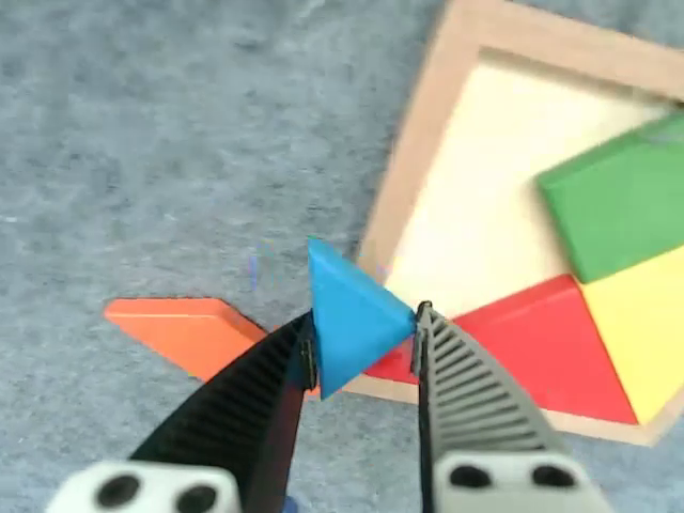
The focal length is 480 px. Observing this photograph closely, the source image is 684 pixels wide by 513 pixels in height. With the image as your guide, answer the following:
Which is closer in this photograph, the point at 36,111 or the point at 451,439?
the point at 451,439

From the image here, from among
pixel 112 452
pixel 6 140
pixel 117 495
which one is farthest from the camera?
pixel 112 452

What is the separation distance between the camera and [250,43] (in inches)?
4.55

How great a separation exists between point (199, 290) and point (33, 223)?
0.05m

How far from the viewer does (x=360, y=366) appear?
0.424 feet

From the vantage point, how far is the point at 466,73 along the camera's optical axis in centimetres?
10.9

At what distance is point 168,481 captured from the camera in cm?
7.3

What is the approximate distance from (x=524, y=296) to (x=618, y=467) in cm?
10.3

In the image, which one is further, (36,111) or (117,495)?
(36,111)

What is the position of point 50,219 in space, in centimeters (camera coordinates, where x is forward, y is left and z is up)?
(14.2, 8.5, 1.1)

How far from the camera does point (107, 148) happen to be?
0.13 metres

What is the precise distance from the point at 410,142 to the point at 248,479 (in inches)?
3.22

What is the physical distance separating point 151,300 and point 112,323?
20 mm

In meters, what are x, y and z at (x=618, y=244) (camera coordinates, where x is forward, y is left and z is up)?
(0.129, -0.073, 0.003)

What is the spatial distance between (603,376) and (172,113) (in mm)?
150

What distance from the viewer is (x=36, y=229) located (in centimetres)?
14.4

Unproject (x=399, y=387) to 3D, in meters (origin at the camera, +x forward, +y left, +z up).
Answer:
(0.161, -0.019, -0.043)

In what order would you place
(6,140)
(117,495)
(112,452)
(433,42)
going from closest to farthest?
(117,495), (433,42), (6,140), (112,452)

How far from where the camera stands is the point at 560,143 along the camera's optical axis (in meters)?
0.12

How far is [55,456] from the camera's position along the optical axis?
0.664 feet

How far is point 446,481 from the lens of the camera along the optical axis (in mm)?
73

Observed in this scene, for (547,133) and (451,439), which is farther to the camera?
(547,133)

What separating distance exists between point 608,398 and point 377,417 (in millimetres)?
79
